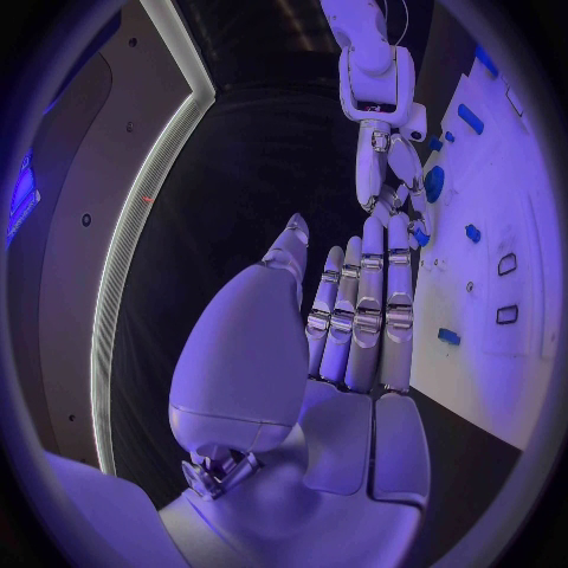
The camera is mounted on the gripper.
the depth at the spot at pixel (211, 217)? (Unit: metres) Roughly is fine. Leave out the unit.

0.70

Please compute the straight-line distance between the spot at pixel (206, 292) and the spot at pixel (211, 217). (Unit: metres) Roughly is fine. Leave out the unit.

0.30

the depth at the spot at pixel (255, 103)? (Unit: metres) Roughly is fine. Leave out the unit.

0.86

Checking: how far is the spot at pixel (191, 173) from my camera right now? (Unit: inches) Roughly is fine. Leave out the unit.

33

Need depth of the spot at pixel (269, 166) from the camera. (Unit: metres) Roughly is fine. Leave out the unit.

0.69

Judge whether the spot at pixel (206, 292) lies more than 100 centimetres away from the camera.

No.

